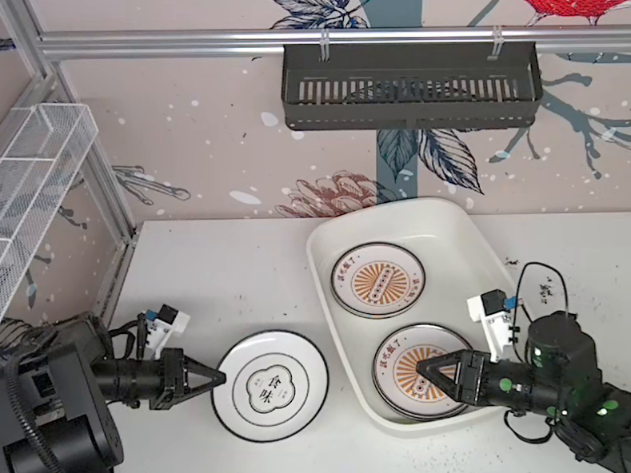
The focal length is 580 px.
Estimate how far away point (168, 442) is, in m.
0.875
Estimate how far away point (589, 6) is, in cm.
93.9
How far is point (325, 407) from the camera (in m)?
0.855
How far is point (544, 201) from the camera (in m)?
1.242
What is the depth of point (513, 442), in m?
0.929
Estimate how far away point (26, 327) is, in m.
0.952
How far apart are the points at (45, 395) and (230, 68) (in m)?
0.658
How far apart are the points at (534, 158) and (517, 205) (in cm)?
11.8
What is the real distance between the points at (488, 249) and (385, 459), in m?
0.417
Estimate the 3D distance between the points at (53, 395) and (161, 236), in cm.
71.5
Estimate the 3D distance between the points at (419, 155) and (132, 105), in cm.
54.8
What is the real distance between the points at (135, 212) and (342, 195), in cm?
44.9
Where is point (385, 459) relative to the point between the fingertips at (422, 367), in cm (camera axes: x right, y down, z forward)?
-4.8, 16.4, 12.4
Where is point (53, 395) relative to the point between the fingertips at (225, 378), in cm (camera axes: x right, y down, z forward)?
-8.5, -4.1, -32.6
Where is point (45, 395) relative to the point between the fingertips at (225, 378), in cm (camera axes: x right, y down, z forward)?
-9.2, -4.3, -32.9
